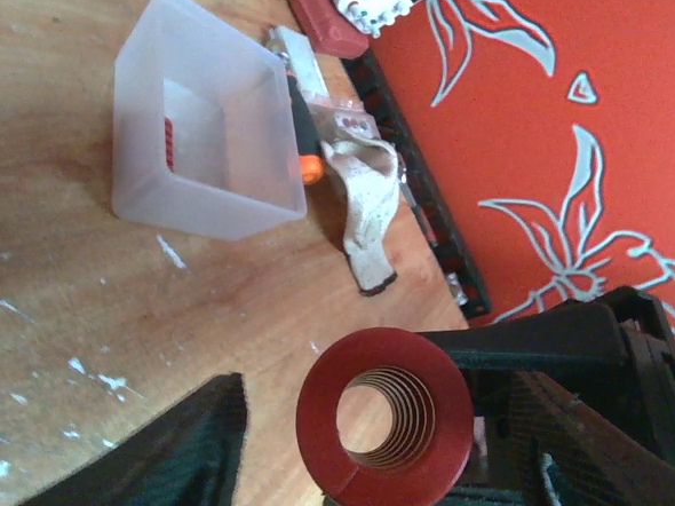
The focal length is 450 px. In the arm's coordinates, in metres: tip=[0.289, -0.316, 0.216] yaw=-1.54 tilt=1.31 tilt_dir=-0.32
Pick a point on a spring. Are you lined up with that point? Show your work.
Spring: pixel (451, 412)
Where the gripper would land, going straight down: (19, 497)
Gap right in the picture ≈ 0.012 m
Gap up in the picture ≈ -0.003 m
Picture right, in the arm's axes = (cos(yaw), sin(yaw)) = (cos(-1.54), sin(-1.54)) = (0.031, -1.000)
Picture up, in the arm's axes = (-sin(yaw), cos(yaw)) = (1.000, 0.031)
Move = gap right × picture right + gap up × picture up = 0.012 × (0.031, -1.000) + (-0.003) × (1.000, 0.031) = (-0.003, -0.012) m
Goal = tip + move = (0.289, -0.316) + (-0.003, -0.012) = (0.286, -0.328) m
Length of the move = √((-0.003)² + (-0.012)²) = 0.012 m
Lined up (within 0.02 m)? 0.012 < 0.02, so yes
